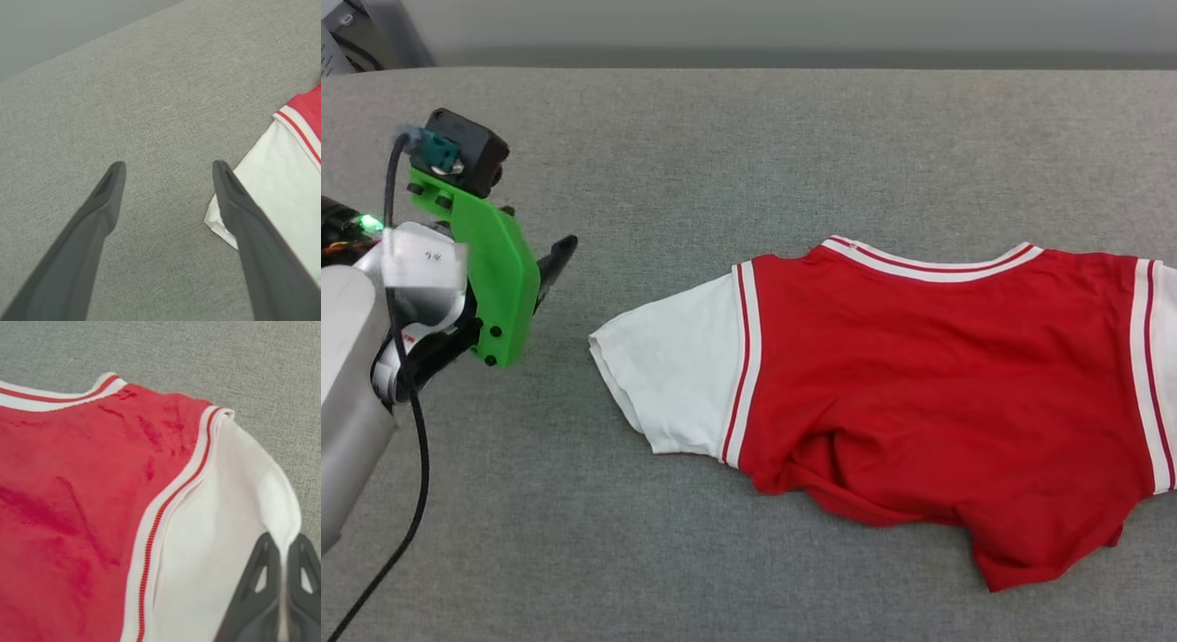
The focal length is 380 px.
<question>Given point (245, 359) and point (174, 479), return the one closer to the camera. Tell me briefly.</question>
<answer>Point (174, 479).</answer>
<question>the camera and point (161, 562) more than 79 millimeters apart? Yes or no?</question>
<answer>yes</answer>
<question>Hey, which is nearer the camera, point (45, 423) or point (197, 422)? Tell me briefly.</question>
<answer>The closer one is point (197, 422).</answer>
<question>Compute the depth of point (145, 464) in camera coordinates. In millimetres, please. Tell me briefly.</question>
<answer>Its depth is about 217 millimeters.</answer>
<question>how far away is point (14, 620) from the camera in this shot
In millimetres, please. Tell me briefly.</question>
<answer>Looks like 202 millimeters.</answer>
